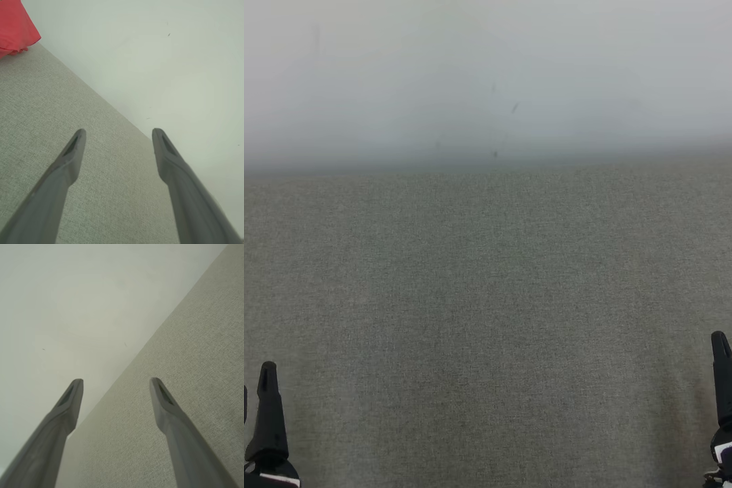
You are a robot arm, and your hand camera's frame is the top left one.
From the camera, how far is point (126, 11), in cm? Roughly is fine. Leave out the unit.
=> 49
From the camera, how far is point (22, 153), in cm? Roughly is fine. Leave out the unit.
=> 18
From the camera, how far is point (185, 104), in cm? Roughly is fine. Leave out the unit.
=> 64
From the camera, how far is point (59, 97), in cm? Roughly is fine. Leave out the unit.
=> 29
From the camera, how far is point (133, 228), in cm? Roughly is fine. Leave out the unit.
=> 23
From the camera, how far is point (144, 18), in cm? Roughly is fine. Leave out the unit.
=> 50
